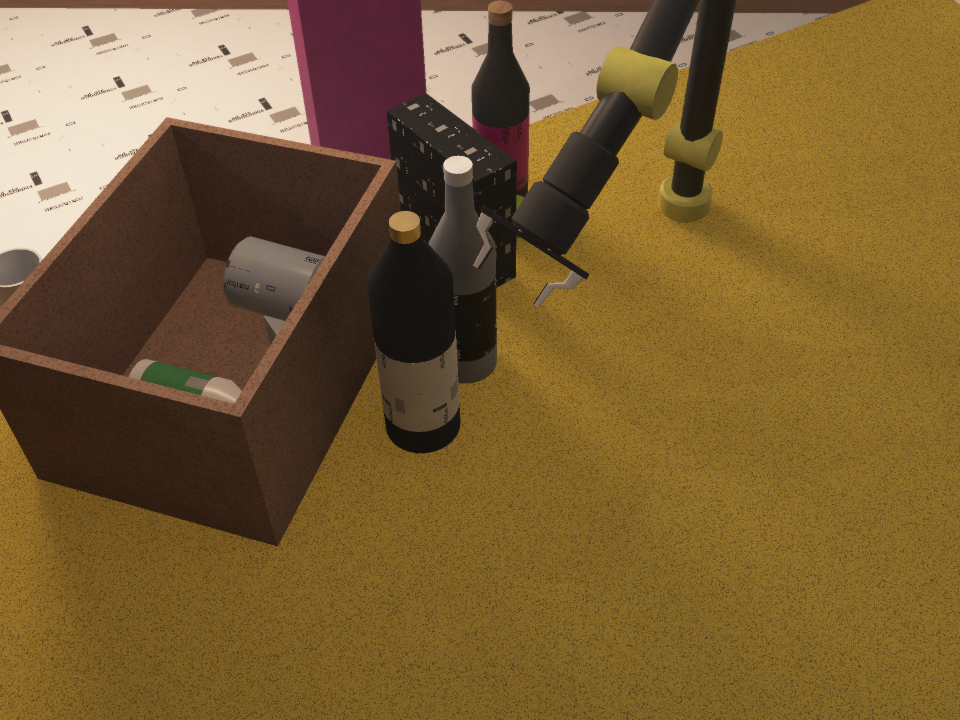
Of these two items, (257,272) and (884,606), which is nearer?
(884,606)

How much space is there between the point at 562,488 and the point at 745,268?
1.439 feet

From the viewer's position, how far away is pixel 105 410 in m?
1.079

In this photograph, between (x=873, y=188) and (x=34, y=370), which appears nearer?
(x=34, y=370)

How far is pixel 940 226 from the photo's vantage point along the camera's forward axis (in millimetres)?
1497

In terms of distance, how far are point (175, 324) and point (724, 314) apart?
0.702 meters

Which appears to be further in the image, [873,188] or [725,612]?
[873,188]

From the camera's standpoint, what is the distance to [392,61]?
2730mm

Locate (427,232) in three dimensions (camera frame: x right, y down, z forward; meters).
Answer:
(-0.070, -0.170, 1.452)

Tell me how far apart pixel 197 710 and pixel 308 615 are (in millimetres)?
139

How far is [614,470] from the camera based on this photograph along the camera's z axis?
123.1 cm

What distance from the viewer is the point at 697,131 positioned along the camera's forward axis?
55.72 inches

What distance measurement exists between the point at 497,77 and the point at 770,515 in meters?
0.632

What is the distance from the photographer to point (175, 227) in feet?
4.531

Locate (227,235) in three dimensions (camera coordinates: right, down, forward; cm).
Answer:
(-33.2, -16.4, 143.2)

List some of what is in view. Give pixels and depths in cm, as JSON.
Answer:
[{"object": "jar", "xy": [268, 276], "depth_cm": 125.0}]

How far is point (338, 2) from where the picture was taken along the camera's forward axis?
8.345ft

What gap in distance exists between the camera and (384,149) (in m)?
2.903
